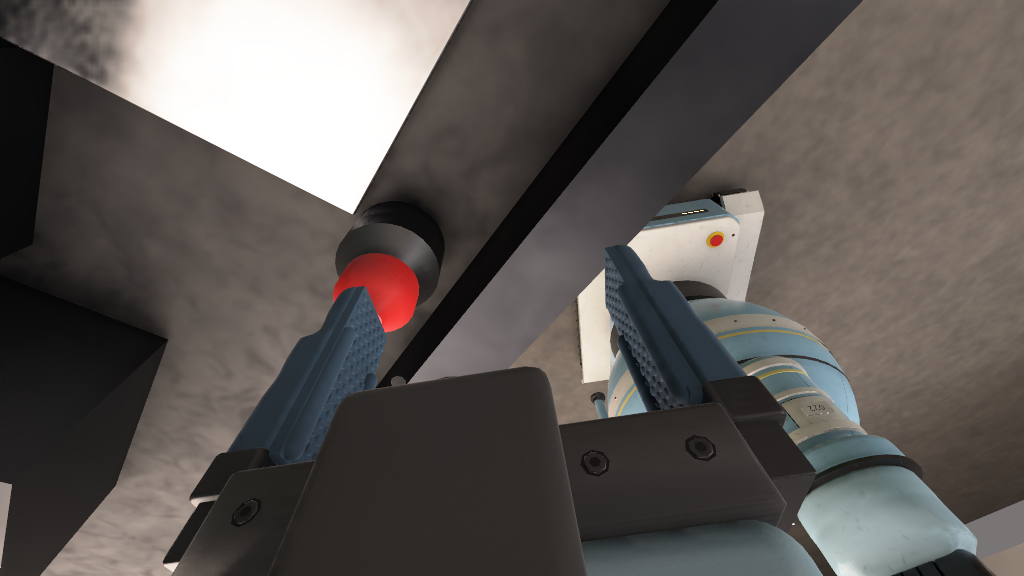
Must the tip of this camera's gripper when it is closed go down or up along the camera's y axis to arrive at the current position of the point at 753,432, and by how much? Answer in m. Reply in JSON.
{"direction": "down", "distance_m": 0.026}

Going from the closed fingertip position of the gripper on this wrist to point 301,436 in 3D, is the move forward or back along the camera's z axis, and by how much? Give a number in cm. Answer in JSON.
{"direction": "back", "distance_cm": 6.4}

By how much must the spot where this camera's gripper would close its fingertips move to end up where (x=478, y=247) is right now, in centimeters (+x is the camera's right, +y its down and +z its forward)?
(-1.5, -3.2, 12.0)

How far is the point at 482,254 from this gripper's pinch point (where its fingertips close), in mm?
114

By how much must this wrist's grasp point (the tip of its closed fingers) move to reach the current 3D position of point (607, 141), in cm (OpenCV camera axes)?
(5.6, -7.4, 2.7)

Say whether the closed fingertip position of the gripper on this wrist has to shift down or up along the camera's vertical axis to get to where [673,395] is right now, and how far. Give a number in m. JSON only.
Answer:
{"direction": "down", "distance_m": 0.022}

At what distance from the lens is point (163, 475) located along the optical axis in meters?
0.40

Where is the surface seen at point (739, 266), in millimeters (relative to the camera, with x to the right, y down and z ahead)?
(697, -66, 1170)

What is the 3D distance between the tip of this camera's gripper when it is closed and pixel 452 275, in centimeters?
13.7

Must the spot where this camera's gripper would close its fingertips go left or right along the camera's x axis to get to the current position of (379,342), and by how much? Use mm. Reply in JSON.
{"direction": "left", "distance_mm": 45}

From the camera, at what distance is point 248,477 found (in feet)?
0.24

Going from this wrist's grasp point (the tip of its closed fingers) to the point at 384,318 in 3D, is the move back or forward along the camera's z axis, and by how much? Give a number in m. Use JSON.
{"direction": "forward", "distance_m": 0.041}

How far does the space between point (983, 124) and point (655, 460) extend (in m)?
1.80

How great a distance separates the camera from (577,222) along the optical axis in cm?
20.7

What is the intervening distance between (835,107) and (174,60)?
1.45 metres

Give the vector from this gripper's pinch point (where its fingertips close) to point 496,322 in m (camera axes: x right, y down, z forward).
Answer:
(-0.001, 0.019, 0.083)

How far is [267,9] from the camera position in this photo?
0.18 m

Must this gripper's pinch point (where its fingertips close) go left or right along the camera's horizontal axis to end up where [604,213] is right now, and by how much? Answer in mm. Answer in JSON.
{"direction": "right", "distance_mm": 59}

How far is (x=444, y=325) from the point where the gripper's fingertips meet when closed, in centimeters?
11.0
